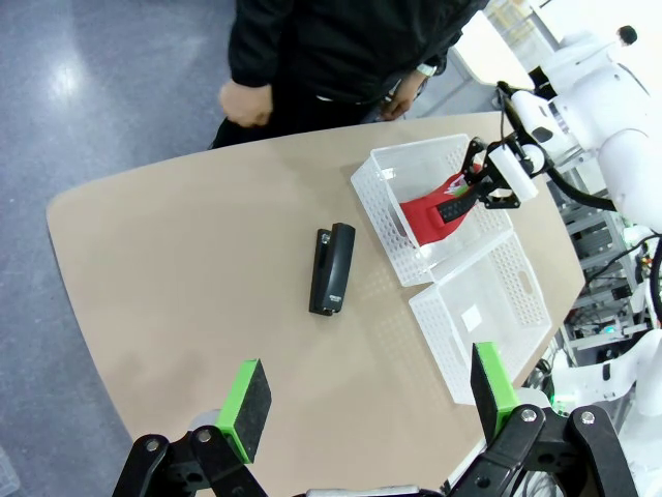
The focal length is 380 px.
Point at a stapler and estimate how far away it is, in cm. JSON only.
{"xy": [331, 267], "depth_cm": 46.2}
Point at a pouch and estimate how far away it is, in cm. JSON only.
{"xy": [430, 212], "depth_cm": 51.8}
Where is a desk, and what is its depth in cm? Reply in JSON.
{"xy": [185, 269], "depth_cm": 40.9}
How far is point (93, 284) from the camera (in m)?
0.347
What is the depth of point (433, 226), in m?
0.525
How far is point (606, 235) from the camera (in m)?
2.313
